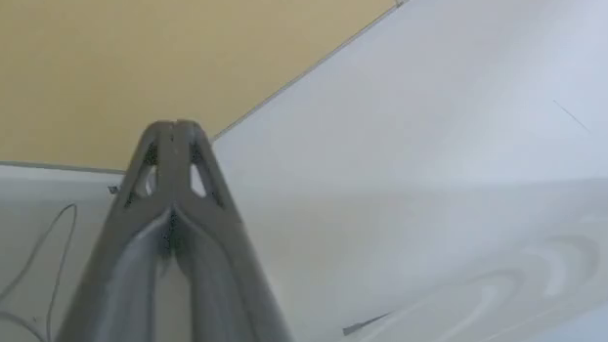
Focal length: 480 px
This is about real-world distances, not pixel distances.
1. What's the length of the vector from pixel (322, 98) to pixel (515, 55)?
The straight-line distance between pixel (322, 98) and pixel (515, 55) is 36.9 cm.
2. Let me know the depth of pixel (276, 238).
Looking through the camera, pixel (276, 238) is about 113.7 cm away.
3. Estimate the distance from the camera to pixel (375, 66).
Judging by eye, pixel (375, 66) is 105.3 cm from the camera.
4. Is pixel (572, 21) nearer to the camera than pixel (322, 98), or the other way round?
Between pixel (322, 98) and pixel (572, 21), the lens is nearest to pixel (572, 21).
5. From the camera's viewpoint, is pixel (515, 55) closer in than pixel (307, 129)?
yes
